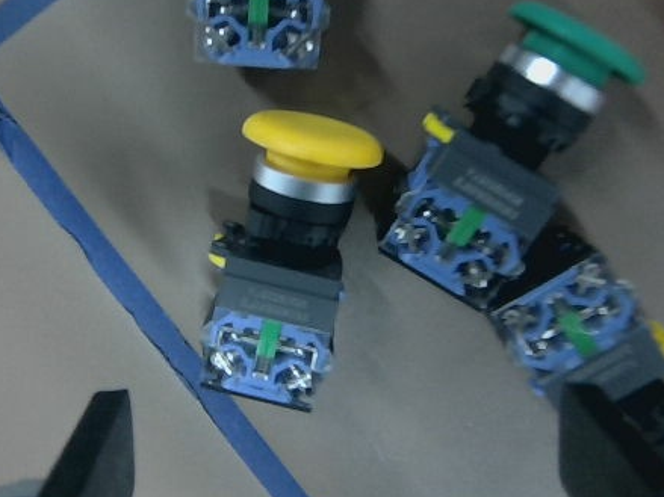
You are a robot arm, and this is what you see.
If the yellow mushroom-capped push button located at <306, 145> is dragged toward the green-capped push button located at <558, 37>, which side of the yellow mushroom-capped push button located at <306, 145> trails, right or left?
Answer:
Left
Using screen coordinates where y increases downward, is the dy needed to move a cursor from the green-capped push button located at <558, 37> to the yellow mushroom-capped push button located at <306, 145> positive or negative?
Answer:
Positive
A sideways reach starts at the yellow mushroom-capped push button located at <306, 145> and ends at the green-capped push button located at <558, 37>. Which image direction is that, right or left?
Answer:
Right
